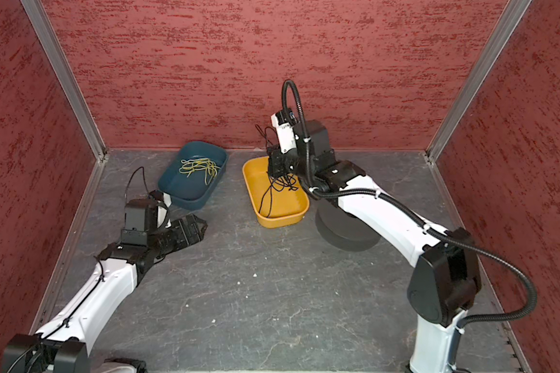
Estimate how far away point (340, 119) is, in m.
1.16
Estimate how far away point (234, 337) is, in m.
0.84
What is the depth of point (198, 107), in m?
1.12
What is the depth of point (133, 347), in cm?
83.4
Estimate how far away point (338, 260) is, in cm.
97.9
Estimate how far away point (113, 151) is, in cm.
125.2
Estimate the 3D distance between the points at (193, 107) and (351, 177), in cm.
66.1
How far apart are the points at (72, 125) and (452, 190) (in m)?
1.26
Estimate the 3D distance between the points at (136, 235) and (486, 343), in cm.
85.5
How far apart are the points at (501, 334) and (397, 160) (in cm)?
59.0
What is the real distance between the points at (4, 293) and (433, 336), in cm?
89.8
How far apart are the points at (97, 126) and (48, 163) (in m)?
0.27
